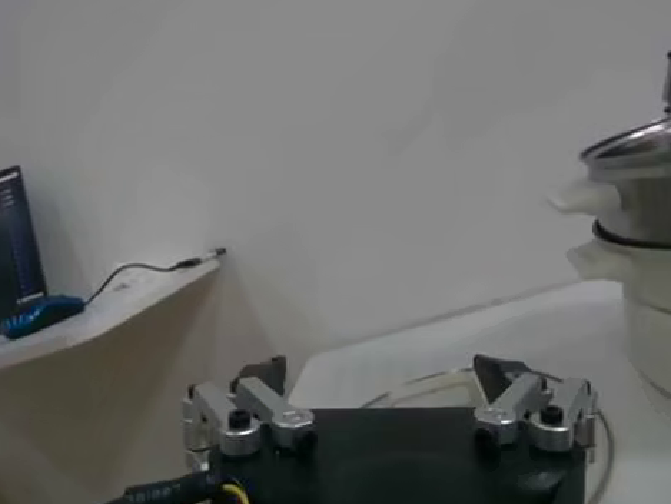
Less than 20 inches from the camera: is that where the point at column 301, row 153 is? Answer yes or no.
No.

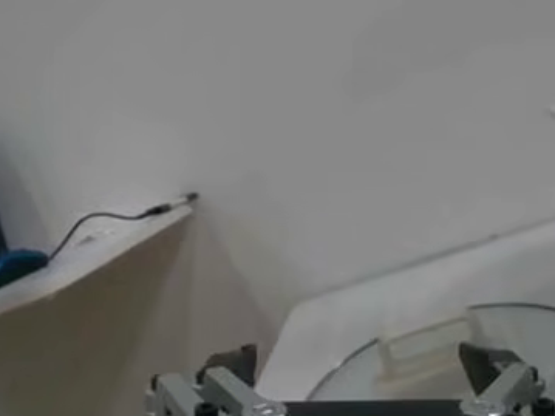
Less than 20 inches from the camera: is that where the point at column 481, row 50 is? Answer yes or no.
No.

